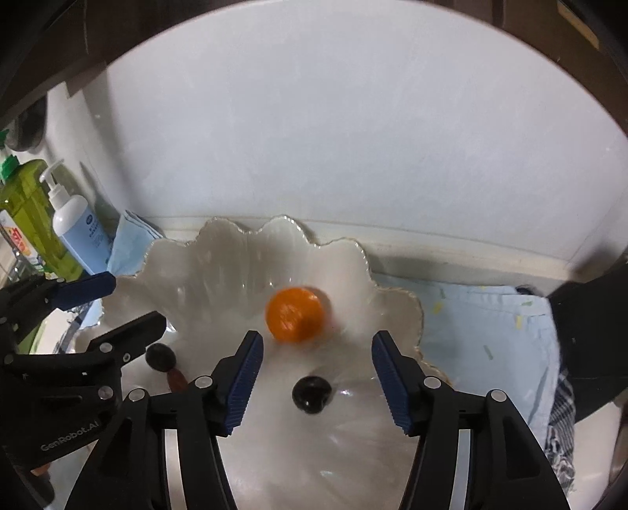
Operator: Planning a pinch grasp: is the orange fruit at (295, 314) narrower than the 20 mm finger gap? Answer yes or no.
Robot: no
Operator: What depth does the camera see the orange fruit at (295, 314) at? (in mm) Roughly is fine.
Robot: 182 mm
